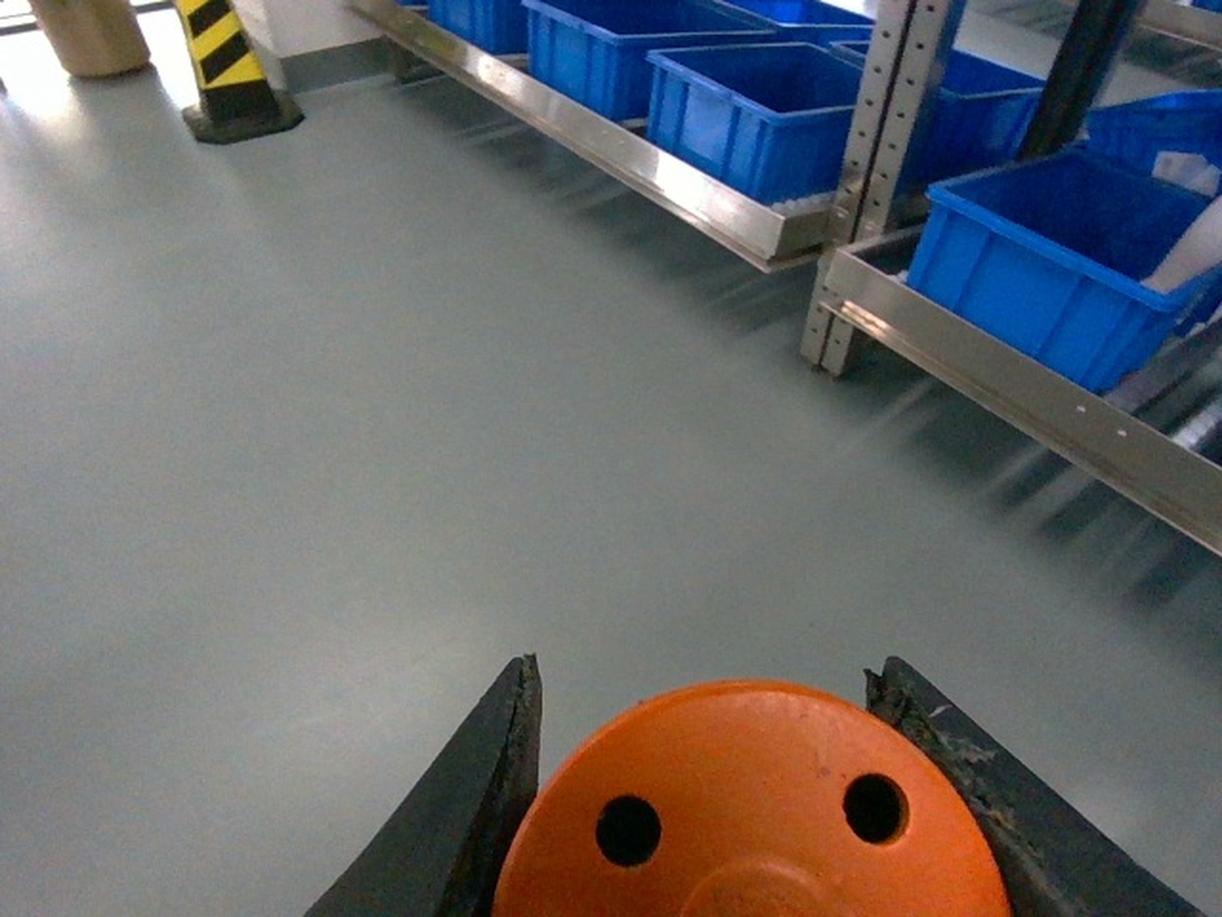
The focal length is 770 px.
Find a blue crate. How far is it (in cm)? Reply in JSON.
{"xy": [1037, 249], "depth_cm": 99.4}
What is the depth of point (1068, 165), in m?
1.325
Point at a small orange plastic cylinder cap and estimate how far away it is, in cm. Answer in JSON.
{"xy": [732, 797], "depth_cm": 6.9}
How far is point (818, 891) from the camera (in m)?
0.066
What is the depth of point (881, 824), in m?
0.072
